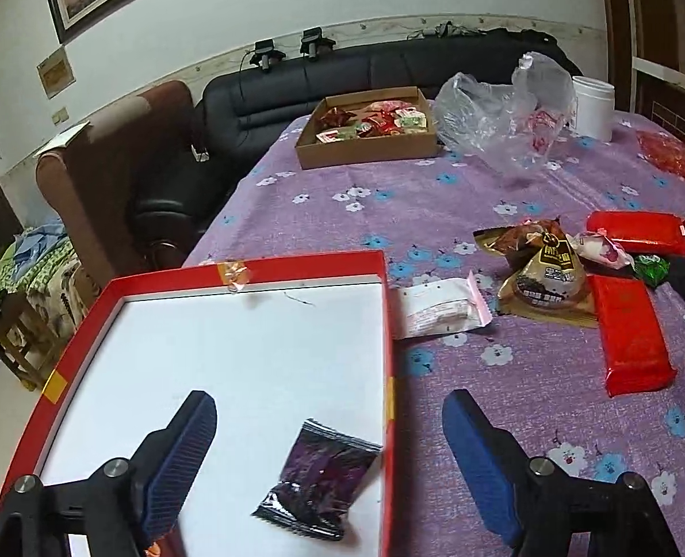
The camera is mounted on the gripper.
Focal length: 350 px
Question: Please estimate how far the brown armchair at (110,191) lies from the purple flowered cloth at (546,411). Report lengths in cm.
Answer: 141.1

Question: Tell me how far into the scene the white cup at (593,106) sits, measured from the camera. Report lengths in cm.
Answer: 42.9

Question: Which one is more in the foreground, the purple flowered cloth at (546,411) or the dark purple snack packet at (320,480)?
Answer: dark purple snack packet

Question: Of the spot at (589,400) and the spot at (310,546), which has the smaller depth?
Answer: spot at (310,546)

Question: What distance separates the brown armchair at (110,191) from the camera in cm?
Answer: 109.8

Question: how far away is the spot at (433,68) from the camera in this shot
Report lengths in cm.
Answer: 132.5

